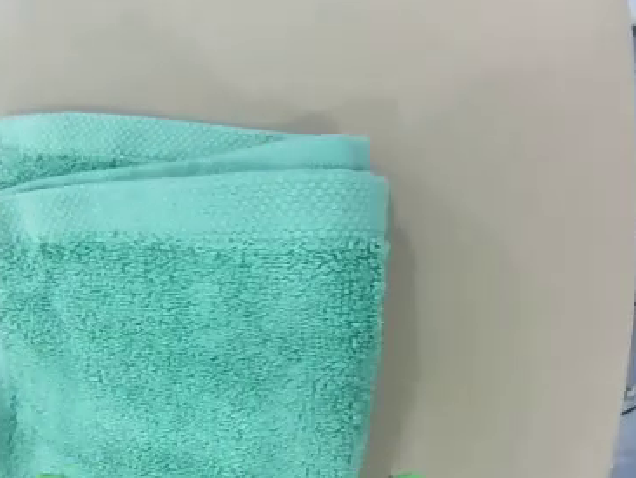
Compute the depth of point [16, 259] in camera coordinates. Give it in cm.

About 21.4 cm.

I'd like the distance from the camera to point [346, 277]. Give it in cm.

About 17.6 cm.

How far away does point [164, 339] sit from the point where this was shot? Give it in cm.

About 19.9 cm.

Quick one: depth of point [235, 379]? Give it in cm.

About 19.3 cm.

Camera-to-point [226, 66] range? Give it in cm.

About 22.6 cm.

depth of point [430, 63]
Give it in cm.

About 21.8 cm.

